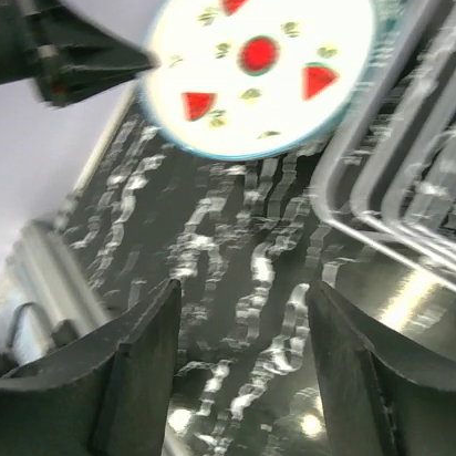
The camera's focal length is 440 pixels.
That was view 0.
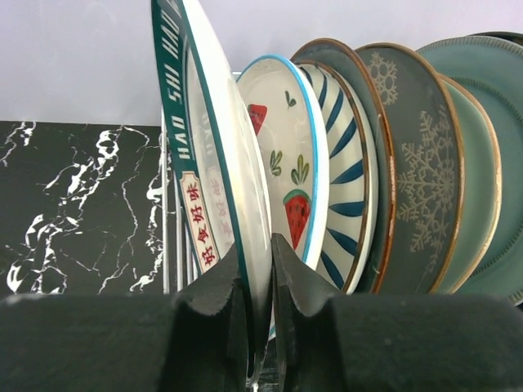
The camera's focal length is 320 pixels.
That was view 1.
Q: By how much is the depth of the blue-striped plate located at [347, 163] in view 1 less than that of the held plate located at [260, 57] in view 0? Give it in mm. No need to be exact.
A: 221
